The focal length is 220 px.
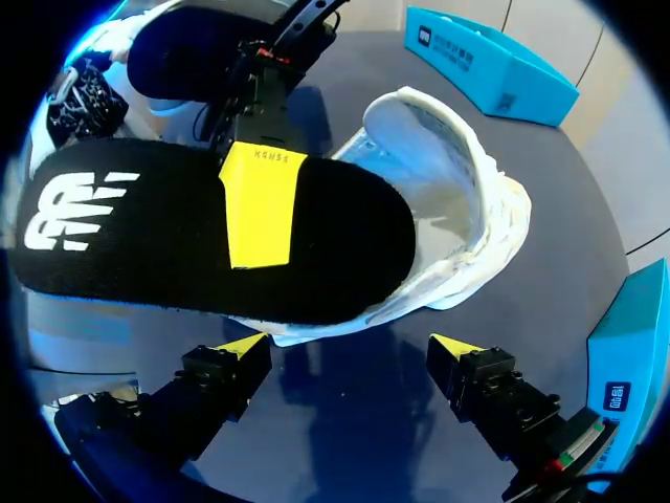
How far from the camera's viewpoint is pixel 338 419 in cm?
16.4

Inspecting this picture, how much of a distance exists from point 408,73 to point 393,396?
525 mm

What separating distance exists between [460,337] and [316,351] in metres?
0.14

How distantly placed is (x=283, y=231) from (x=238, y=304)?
0.03 meters

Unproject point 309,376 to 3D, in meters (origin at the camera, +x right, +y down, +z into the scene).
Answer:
(-0.037, 0.108, 0.177)

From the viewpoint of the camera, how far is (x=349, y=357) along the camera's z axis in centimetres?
18.2

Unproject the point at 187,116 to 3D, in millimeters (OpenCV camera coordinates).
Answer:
(-370, -321, 322)

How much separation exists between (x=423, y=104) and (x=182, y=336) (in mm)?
293

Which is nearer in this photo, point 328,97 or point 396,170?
point 396,170

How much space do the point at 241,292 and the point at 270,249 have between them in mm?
17

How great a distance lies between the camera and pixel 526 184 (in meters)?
0.23

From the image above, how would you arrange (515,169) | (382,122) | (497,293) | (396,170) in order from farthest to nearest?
(515,169) > (497,293) > (396,170) > (382,122)

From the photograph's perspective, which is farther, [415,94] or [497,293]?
[497,293]

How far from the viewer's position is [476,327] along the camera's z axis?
0.601 ft

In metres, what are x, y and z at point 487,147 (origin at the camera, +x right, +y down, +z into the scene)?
(0.205, -0.165, 0.252)

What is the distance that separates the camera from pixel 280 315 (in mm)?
73

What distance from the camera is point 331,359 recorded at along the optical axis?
7.15 inches

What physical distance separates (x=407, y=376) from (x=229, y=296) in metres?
0.17

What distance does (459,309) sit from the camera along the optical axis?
19.0cm

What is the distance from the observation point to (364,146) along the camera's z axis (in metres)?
0.11

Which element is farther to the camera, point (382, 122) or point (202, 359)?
point (382, 122)

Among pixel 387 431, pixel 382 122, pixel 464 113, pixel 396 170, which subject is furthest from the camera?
pixel 464 113

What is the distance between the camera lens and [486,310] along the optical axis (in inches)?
7.38
